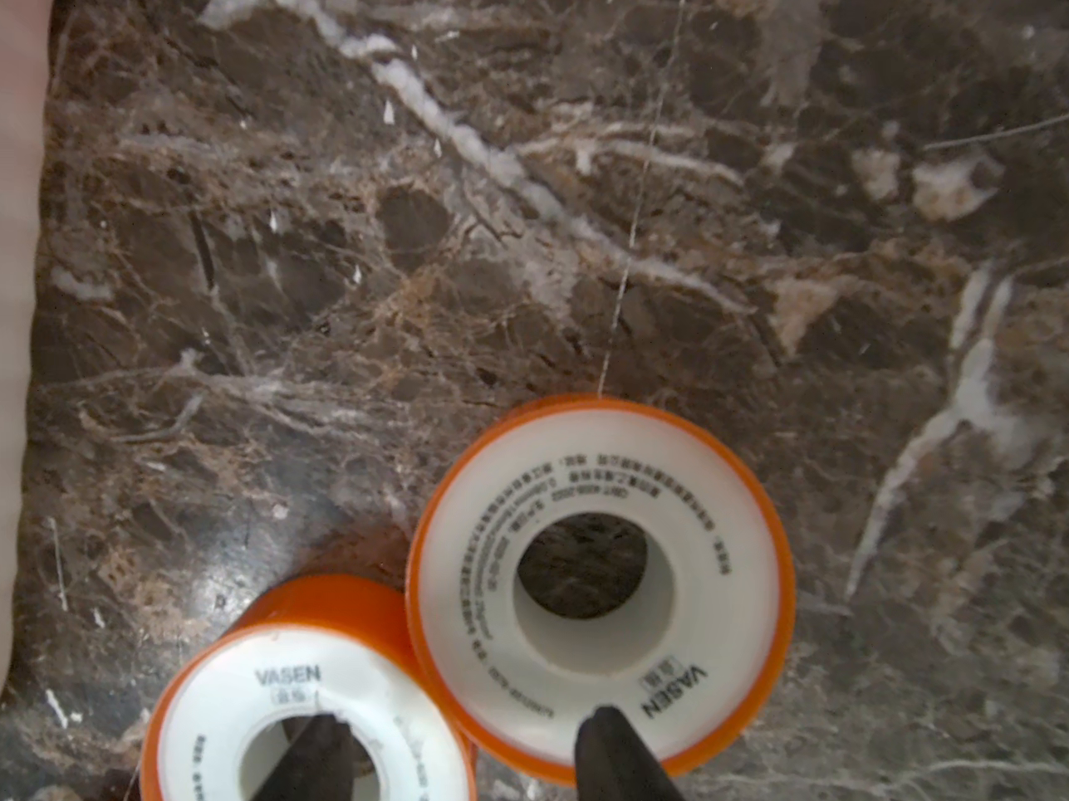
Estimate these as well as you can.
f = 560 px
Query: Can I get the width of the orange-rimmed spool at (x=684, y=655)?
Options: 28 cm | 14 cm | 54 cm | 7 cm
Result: 7 cm
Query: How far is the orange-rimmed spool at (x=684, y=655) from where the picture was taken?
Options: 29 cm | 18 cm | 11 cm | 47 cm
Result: 11 cm
